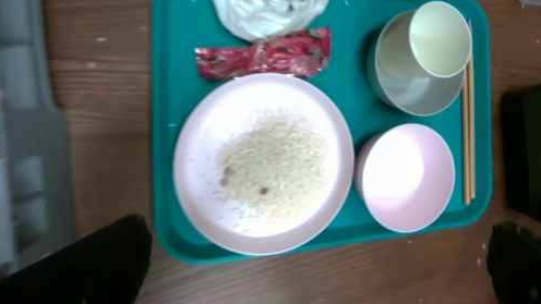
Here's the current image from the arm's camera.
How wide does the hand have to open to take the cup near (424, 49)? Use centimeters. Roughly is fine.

Just about 9cm.

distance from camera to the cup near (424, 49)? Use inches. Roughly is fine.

I'd estimate 14in.

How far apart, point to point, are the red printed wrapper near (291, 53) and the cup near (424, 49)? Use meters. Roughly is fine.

Roughly 0.13m in a straight line.

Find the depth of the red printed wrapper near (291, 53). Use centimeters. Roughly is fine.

About 37cm from the camera.

